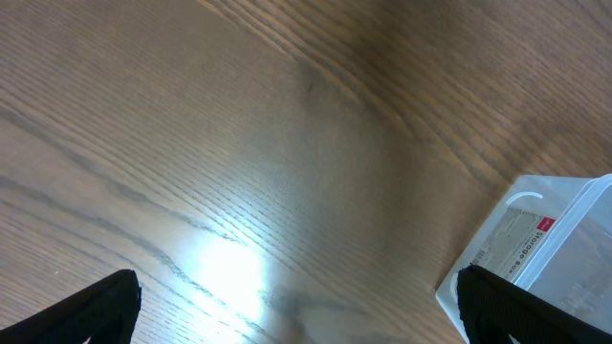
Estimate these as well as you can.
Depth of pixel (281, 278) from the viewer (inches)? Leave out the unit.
12.8
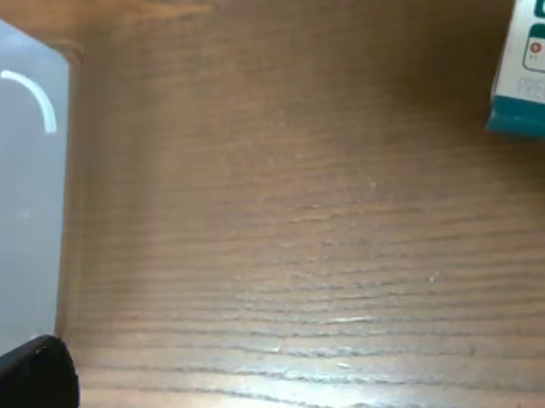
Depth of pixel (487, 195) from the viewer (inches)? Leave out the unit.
8.0
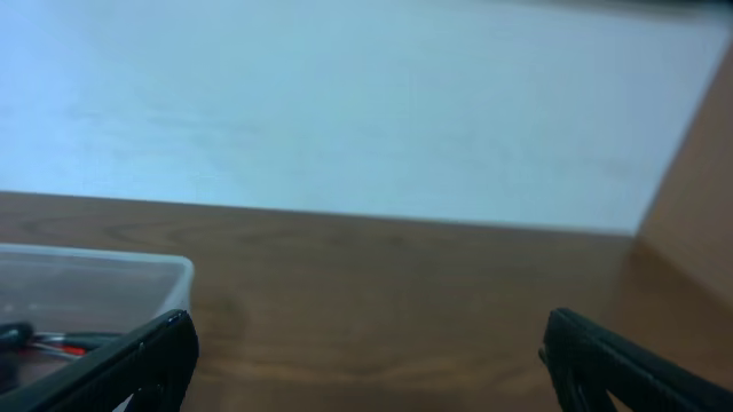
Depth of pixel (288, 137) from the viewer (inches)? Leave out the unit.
23.2
